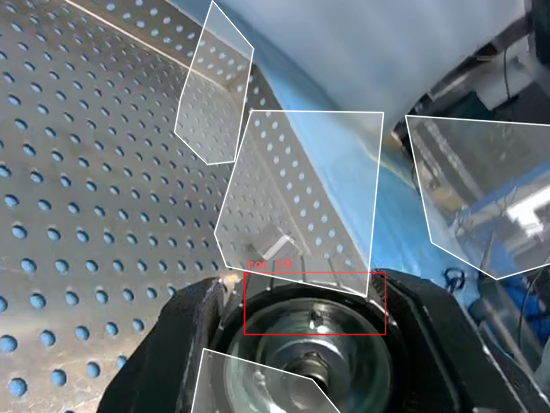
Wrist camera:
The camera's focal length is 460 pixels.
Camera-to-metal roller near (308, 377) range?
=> 8 centimetres
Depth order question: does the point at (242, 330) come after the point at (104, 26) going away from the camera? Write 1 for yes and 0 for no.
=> 0
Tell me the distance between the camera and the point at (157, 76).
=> 36 centimetres
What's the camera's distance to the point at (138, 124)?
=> 30 centimetres
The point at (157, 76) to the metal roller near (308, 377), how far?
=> 33 centimetres
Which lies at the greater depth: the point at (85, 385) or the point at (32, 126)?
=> The point at (32, 126)
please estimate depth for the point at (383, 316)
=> 8 centimetres
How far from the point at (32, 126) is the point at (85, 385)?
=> 13 centimetres
